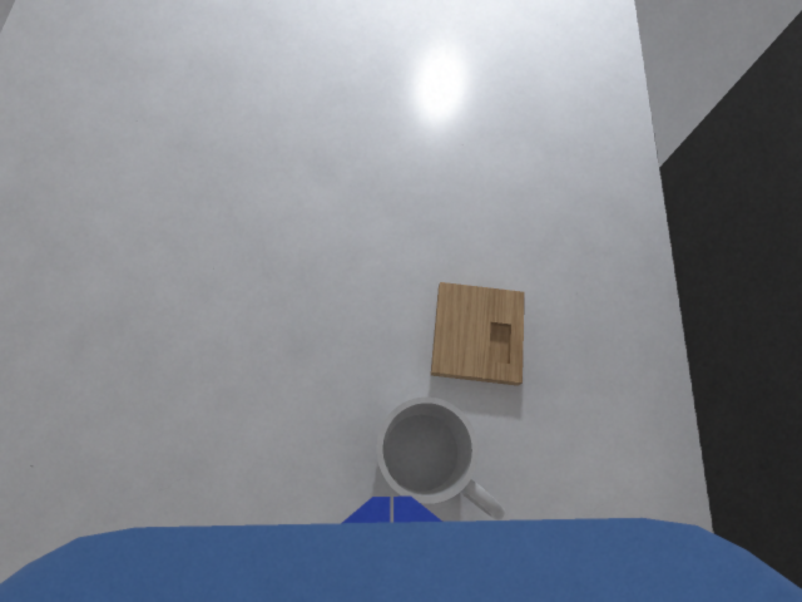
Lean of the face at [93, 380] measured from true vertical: 90 degrees
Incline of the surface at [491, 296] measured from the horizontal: 0 degrees
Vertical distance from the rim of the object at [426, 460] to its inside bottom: 0.06 meters
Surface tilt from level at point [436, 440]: 0 degrees
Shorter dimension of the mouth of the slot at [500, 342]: 0.02 meters
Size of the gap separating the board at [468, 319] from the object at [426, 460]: 0.03 meters
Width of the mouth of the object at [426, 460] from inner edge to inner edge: 0.06 meters
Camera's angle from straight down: 20 degrees
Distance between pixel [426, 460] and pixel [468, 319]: 0.13 meters
